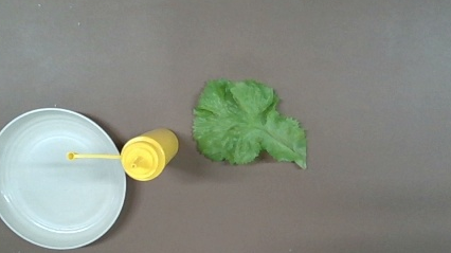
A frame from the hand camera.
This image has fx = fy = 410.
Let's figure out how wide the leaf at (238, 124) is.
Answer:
Approximately 5.6 inches
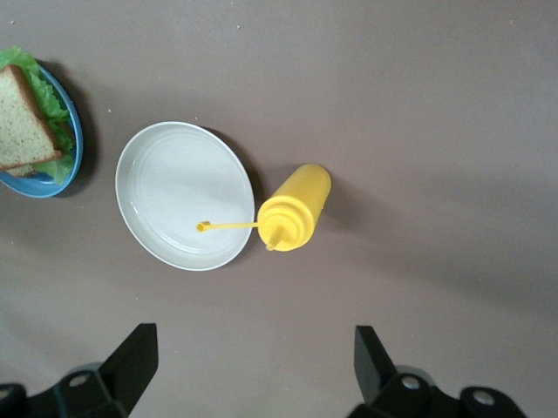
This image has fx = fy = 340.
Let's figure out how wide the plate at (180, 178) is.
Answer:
Approximately 7.7 inches
